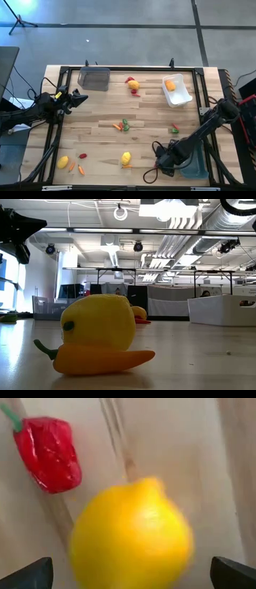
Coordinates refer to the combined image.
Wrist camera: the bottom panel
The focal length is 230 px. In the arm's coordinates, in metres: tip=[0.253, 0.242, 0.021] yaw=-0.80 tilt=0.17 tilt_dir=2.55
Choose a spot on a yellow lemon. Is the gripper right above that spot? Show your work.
Yellow lemon: at (131, 544)
Where the gripper would land: (141, 541)
Gap right in the picture ≈ -0.002 m
Gap up in the picture ≈ 0.016 m
Picture right, in the arm's axes = (cos(yaw), sin(yaw)) = (cos(-0.80), sin(-0.80)) = (0.697, -0.717)
Picture up, in the arm's axes = (-sin(yaw), cos(yaw)) = (0.717, 0.697)
Move = gap right * picture right + gap up * picture up = -0.002 * (0.697, -0.717) + 0.016 * (0.717, 0.697) = (0.010, 0.013) m
Target = tip + move = (0.253, 0.242) + (0.010, 0.013) = (0.263, 0.255) m
Distance to move = sqrt(0.010^2 + 0.013^2) = 0.016 m
Lined up (within 0.02 m)? 0.016 < 0.02, so yes
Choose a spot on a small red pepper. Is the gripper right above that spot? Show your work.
Small red pepper: at (47, 452)
Where the gripper would land: (141, 541)
Gap right in the picture ≈ -0.042 m
Gap up in the picture ≈ 0.051 m
Picture right, in the arm's axes = (cos(yaw), sin(yaw)) = (cos(-0.80), sin(-0.80)) = (0.697, -0.717)
Picture up, in the arm's axes = (-sin(yaw), cos(yaw)) = (0.717, 0.697)
Move = gap right * picture right + gap up * picture up = -0.042 * (0.697, -0.717) + 0.051 * (0.717, 0.697) = (0.007, 0.066) m
Target = tip + move = (0.253, 0.242) + (0.007, 0.066) = (0.260, 0.308) m
Distance to move = sqrt(0.007^2 + 0.066^2) = 0.066 m
Lined up (within 0.02 m)? 0.066 >= 0.02, so no
